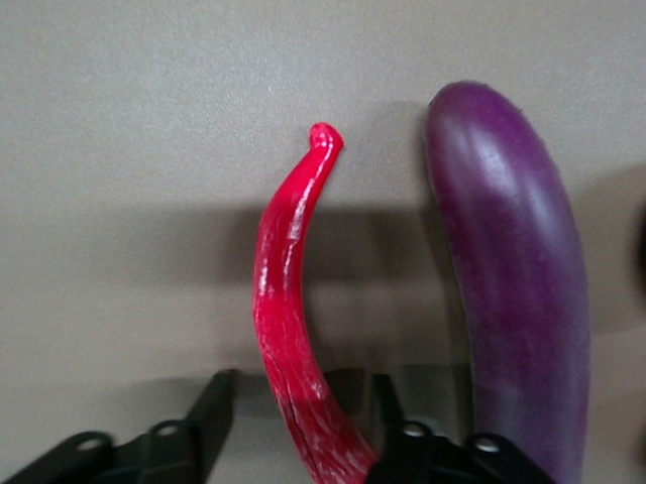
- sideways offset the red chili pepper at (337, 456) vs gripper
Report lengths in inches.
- 0.6 inches to the right.
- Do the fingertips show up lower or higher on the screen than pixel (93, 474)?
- Higher.
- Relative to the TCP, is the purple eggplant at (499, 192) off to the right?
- Yes.
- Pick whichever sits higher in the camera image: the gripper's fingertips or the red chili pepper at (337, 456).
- The gripper's fingertips.
